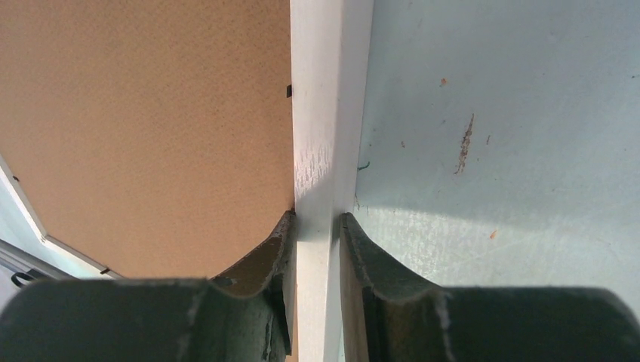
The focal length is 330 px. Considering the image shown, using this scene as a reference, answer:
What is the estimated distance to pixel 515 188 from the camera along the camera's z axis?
11.9 centimetres

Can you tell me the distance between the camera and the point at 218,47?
0.135 m

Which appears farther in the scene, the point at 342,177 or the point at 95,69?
the point at 95,69

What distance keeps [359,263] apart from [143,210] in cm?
19.7

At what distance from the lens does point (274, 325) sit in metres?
0.076

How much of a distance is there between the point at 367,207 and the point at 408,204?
0.066 ft

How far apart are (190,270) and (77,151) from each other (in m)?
0.117

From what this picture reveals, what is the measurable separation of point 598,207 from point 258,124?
13.2cm

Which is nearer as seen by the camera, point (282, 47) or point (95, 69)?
point (282, 47)

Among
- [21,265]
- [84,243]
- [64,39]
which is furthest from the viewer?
[21,265]

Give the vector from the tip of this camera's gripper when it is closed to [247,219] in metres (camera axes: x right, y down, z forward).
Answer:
(-0.041, 0.005, 0.033)

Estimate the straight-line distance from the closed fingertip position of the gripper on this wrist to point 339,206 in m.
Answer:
0.012

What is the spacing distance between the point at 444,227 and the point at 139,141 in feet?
0.571

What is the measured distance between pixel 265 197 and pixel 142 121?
8.4 cm

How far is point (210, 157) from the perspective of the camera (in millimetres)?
170

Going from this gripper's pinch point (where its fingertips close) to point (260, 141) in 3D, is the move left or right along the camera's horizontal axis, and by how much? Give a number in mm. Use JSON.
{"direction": "left", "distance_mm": 27}

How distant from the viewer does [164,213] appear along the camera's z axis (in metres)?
0.219

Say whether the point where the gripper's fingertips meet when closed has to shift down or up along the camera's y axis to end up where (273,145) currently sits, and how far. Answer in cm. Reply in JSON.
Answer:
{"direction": "up", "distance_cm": 3.3}

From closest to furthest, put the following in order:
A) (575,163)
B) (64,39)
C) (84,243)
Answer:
(575,163) → (64,39) → (84,243)

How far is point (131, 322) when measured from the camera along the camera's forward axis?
31mm

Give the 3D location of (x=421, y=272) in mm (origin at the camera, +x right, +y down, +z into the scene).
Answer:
(48, 45, 159)

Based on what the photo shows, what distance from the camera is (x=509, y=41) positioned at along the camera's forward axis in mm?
99

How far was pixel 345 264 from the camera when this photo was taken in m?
0.120

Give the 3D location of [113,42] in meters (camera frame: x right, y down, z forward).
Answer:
(-0.104, -0.069, 0.161)

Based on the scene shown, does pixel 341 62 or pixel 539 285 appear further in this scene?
pixel 539 285

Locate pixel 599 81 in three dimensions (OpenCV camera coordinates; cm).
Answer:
(8.0, -2.9, 9.3)

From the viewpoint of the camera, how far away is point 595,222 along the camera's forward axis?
11.2 centimetres
